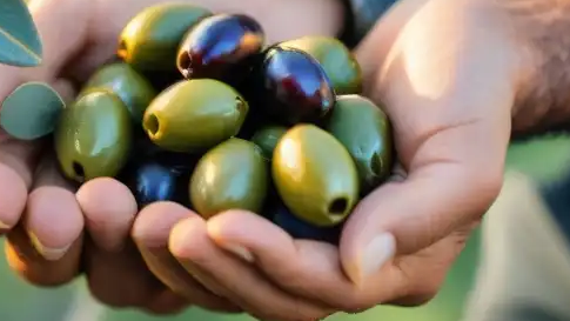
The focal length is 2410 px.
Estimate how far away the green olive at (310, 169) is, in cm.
48.5
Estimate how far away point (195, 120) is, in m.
0.504
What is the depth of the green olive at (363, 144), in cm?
49.9
